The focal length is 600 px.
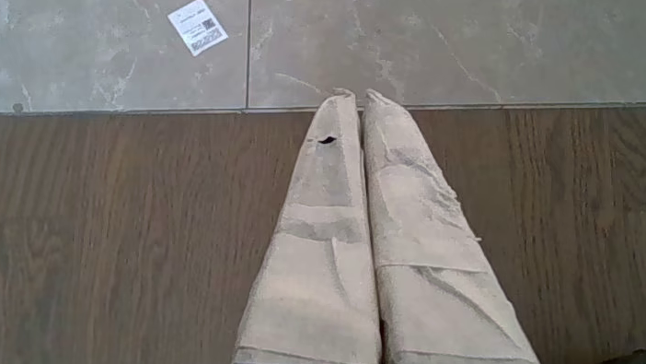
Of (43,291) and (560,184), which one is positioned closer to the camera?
(43,291)

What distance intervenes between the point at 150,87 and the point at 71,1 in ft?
0.571

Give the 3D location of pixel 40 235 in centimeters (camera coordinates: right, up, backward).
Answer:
(-33.0, -6.2, -68.6)

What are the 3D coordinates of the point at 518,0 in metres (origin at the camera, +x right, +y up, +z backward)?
(0.259, 0.243, -0.793)

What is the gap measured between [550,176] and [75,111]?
58.7 cm

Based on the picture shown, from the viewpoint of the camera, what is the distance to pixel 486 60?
2.518 ft

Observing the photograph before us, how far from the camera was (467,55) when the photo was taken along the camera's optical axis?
769mm

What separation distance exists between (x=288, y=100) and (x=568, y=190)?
353 mm

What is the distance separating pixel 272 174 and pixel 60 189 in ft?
0.834

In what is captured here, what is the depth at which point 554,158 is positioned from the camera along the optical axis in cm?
73.2

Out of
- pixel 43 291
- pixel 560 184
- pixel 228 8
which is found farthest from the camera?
pixel 228 8

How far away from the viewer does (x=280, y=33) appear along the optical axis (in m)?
0.771

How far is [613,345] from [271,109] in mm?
471

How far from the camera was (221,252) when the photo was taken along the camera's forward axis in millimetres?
689

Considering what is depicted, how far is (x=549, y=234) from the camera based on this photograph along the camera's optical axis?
70.6cm

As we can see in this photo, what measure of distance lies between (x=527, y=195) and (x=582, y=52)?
21.3 cm

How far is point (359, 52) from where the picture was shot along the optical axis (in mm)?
766

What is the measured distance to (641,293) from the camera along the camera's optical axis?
2.267ft

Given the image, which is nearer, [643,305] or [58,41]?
[643,305]

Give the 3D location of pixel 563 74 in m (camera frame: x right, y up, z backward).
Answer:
(0.304, 0.138, -0.764)

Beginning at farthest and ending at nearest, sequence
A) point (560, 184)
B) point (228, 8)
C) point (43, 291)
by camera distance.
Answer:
point (228, 8), point (560, 184), point (43, 291)

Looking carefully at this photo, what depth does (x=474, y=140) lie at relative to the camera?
73.6 centimetres
